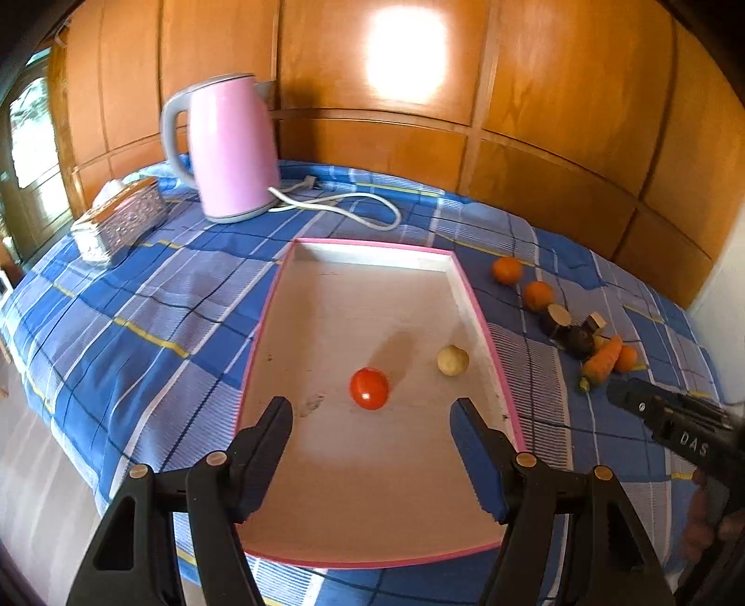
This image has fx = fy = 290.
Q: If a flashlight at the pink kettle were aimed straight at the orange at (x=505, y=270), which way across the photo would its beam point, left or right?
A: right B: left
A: A
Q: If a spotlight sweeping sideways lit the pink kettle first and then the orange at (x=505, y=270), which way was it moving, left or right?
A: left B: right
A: B
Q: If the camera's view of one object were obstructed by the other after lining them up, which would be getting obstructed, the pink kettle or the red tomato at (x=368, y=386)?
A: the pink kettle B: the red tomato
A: A
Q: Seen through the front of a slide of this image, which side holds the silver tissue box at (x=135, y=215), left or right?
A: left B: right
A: A
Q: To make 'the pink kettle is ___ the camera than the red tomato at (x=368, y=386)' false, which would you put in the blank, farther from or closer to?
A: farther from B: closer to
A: B
